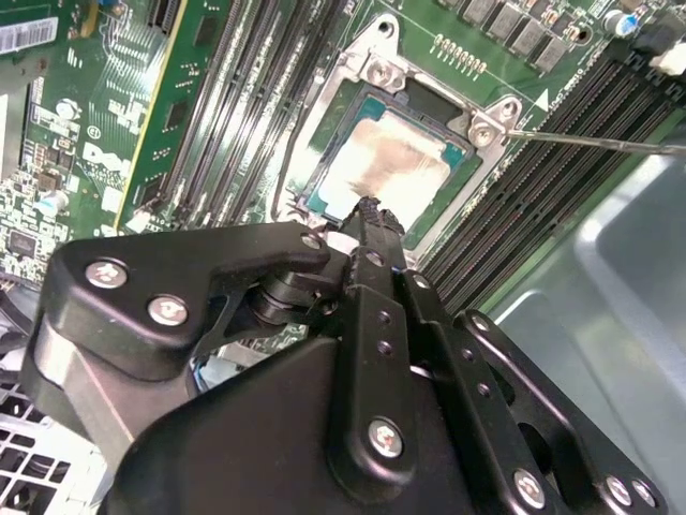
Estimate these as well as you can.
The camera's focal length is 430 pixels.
### From the camera, how far is point (x=461, y=184)?
(1) 17.9 cm (2) 11.7 cm (3) 5.0 cm (4) 7.6 cm
(1)

### how far away is point (x=337, y=354) from the camera in this shot
(1) 8.3 cm (2) 13.8 cm (3) 38.5 cm (4) 23.1 cm
(1)

### What distance separates point (x=95, y=336) from the camera?
(1) 1.5 cm (2) 6.4 cm (3) 3.1 cm
(2)

### From the camera, how far is point (x=81, y=93)?
(1) 8.3 cm (2) 16.0 cm (3) 4.3 cm (4) 30.7 cm
(2)

### Give the depth of point (x=293, y=94) relative to the camera.
(1) 37.1 cm (2) 56.7 cm (3) 24.2 cm (4) 15.9 cm
(4)

### I'm wondering how far point (x=461, y=184) is from point (x=293, y=94).
(1) 4.0 cm (2) 7.7 cm (3) 28.3 cm (4) 14.8 cm
(2)

### Let me know the depth of point (x=629, y=68).
(1) 26.4 cm (2) 14.9 cm (3) 8.4 cm
(2)

### What distance separates point (x=629, y=68) from point (x=191, y=185)?
(1) 37.3 cm (2) 17.2 cm
(2)

